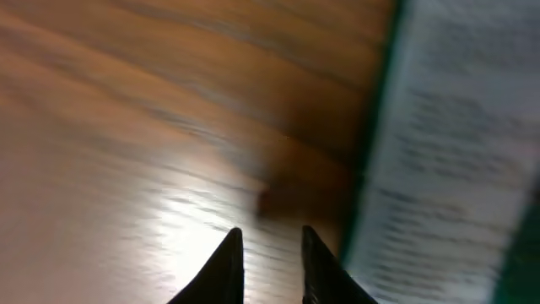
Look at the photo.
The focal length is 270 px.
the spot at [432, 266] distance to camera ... 10.6 cm
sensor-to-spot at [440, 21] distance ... 9.3 cm
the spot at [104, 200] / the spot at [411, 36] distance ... 13.3 cm
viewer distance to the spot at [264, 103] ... 10.2 cm
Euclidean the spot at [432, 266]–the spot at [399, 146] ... 5.0 cm
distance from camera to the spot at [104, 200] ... 11.2 cm
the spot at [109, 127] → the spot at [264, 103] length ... 6.2 cm
